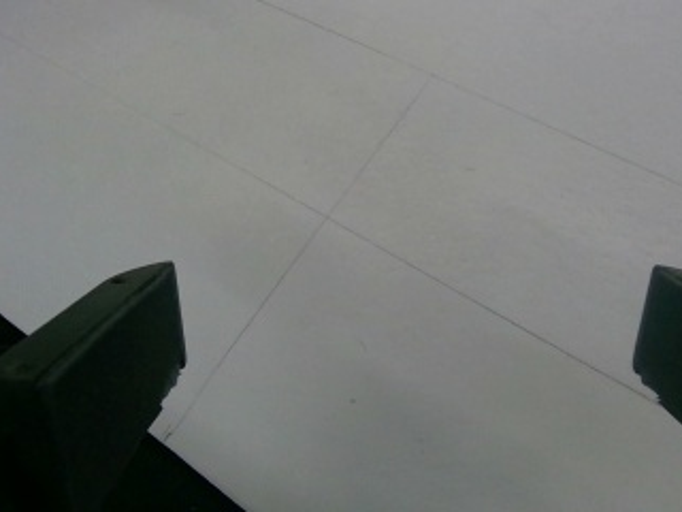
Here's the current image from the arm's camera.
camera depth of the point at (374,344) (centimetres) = 18.2
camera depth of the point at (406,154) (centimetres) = 21.3
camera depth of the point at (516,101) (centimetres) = 21.7
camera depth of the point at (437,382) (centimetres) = 17.4
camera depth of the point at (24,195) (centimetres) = 22.5
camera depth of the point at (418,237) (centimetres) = 19.6
